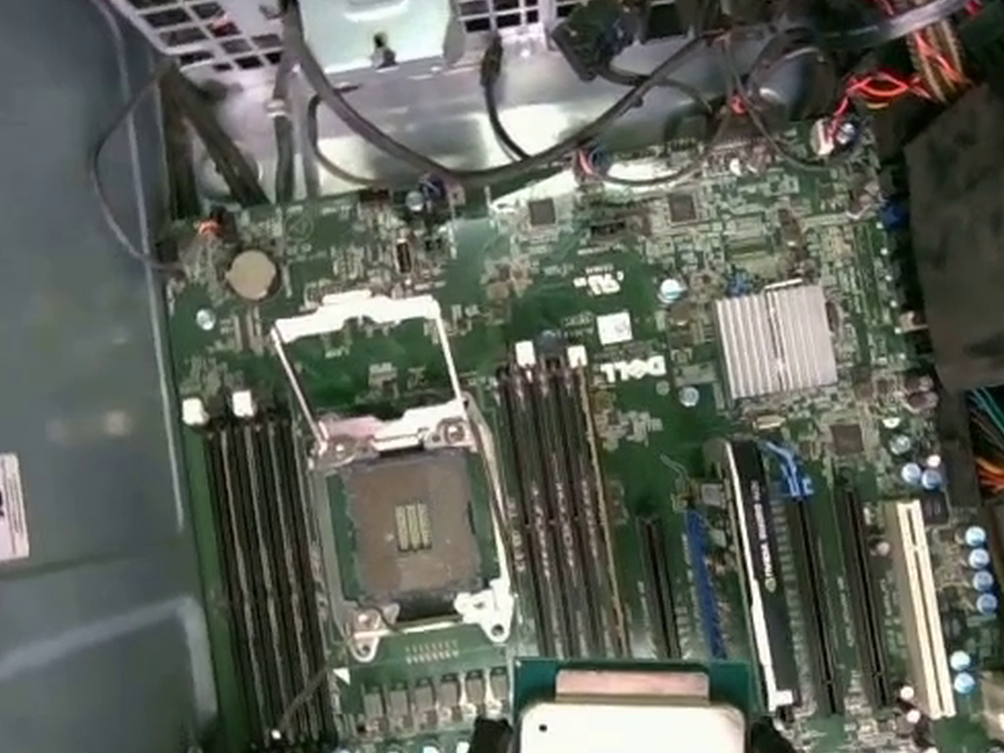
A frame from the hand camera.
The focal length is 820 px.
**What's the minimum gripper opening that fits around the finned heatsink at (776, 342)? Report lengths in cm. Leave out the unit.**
4.5

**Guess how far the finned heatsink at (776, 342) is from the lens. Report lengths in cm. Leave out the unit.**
32.9

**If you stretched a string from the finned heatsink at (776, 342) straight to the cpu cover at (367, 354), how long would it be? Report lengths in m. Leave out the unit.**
0.168

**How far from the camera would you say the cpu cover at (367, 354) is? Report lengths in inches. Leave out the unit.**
13.4

